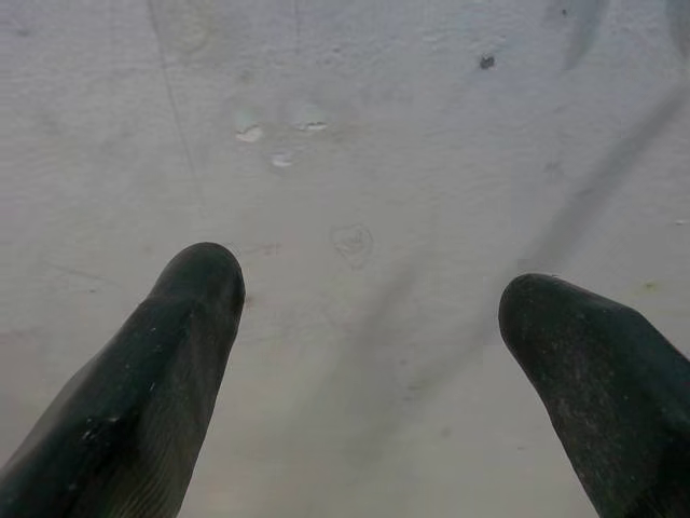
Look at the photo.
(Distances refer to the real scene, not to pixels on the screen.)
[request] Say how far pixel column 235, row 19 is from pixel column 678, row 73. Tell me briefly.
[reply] About 0.240 meters apart.
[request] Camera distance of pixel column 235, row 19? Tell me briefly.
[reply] I'd estimate 0.232 meters.
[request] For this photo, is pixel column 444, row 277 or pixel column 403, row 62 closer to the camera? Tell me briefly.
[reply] Closer: pixel column 403, row 62
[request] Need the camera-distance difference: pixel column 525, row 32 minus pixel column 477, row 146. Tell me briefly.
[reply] Just about -0.039 meters.
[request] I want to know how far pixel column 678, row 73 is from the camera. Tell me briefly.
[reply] 0.233 meters.
